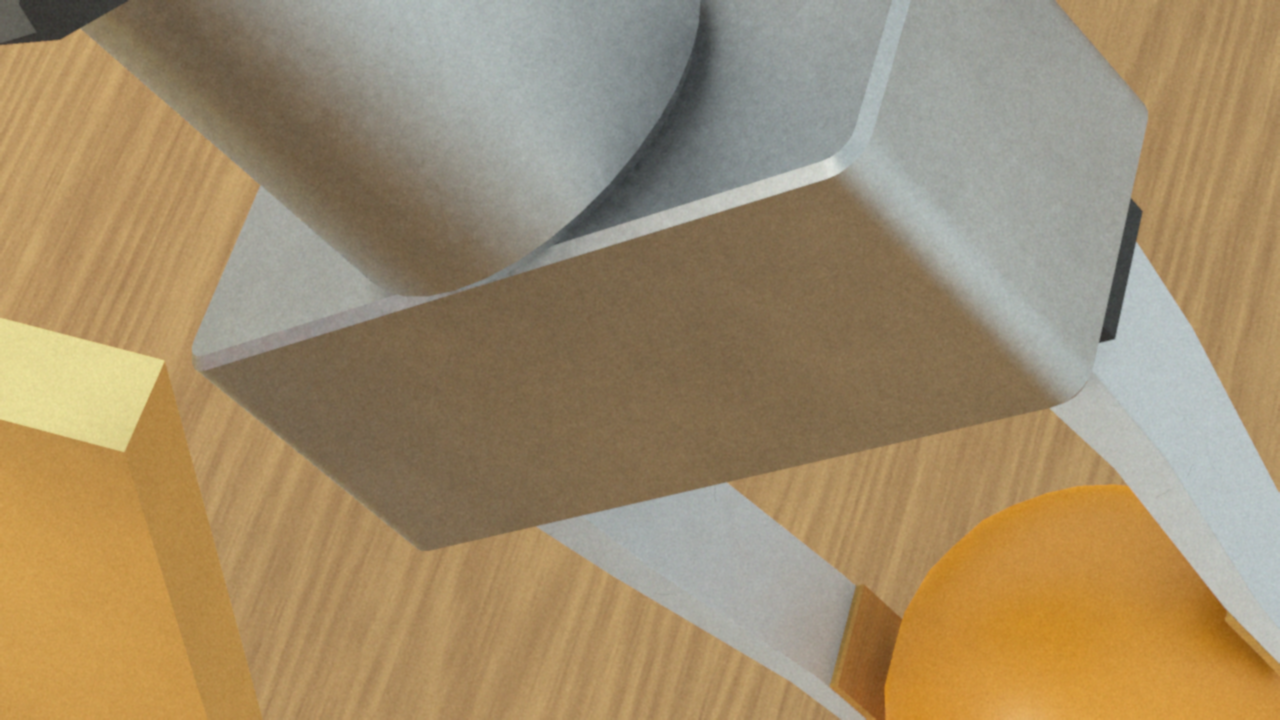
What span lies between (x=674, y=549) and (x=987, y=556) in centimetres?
5.3

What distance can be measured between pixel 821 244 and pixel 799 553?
14.5 centimetres

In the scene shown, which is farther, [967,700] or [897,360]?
[967,700]

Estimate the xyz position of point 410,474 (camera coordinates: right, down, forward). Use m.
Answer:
(-0.036, 0.018, 0.463)

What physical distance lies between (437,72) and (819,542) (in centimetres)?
129.9

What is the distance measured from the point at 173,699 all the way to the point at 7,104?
4.117 feet

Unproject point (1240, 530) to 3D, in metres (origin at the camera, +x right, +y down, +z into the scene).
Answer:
(0.092, 0.026, 0.457)

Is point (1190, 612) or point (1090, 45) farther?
point (1190, 612)

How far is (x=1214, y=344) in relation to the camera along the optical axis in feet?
5.696

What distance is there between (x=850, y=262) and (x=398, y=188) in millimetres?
61

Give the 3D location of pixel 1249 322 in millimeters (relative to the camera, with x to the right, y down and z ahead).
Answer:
(357, -22, 1744)

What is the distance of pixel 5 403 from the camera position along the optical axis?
0.539 m

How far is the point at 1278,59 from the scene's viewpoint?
1843 mm

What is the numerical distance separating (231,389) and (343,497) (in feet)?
4.055

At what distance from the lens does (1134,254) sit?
0.434 m

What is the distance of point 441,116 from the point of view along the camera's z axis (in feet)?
1.273

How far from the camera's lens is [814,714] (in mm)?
1616

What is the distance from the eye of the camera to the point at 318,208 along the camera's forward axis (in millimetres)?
404

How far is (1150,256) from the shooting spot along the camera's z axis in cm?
176.8

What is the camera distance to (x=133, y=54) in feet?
1.272

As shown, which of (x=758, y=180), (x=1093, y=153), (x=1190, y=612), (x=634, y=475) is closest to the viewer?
(x=758, y=180)

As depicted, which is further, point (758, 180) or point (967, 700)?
point (967, 700)

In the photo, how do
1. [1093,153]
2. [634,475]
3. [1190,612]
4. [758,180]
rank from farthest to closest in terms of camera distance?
1. [1190,612]
2. [634,475]
3. [1093,153]
4. [758,180]
